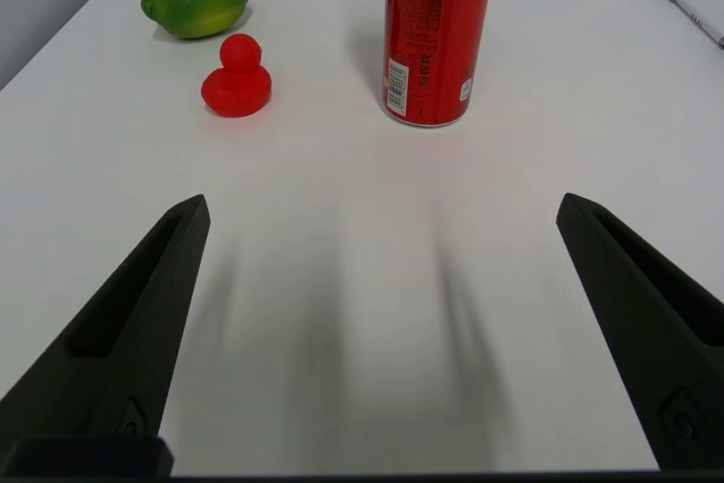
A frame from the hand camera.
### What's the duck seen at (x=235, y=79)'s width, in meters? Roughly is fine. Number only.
0.04

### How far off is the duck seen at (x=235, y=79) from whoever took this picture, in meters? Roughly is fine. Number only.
0.30

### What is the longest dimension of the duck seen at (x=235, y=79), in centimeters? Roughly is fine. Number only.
5

